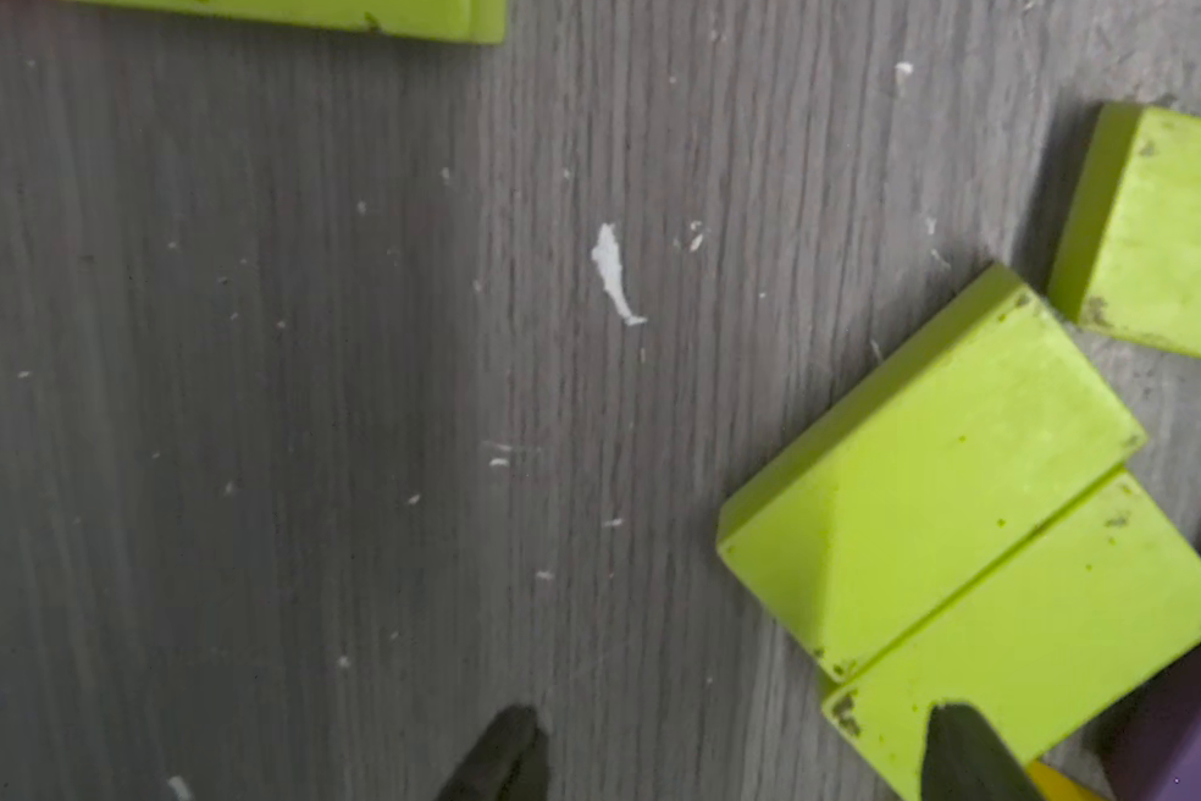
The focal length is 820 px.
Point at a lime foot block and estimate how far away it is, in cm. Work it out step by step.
Location: (983, 427)
Opposite edges: (774, 614), (1077, 347)
Apparent span = sqrt((1077 - 774)^2 + (614 - 347)^2) = 404 px
Real span ≈ 5.9 cm
Depth = focal length * real span / apparent span = 820 * 5.9 / 404 = 12.0 cm
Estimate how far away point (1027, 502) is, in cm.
12.2
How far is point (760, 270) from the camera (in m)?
0.131
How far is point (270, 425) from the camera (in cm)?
14.2
